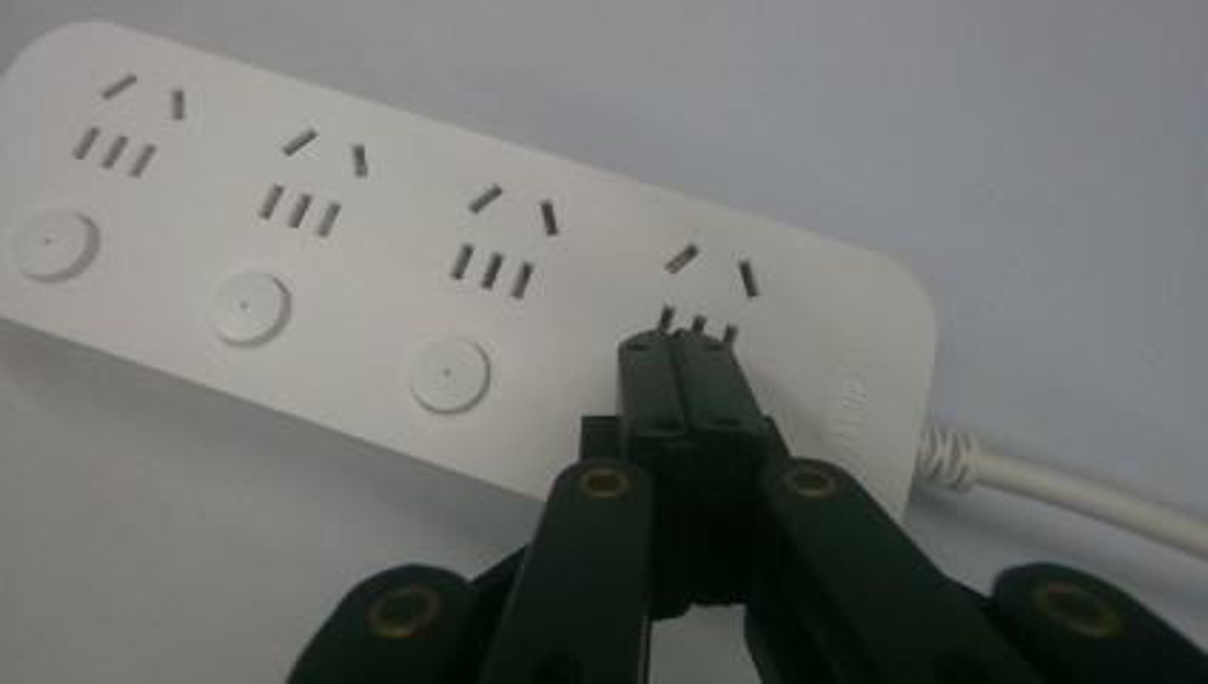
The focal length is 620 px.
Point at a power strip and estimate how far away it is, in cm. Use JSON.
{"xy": [374, 269], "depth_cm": 12.2}
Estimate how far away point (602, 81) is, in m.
0.17
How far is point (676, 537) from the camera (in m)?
0.07
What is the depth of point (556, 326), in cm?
11.9
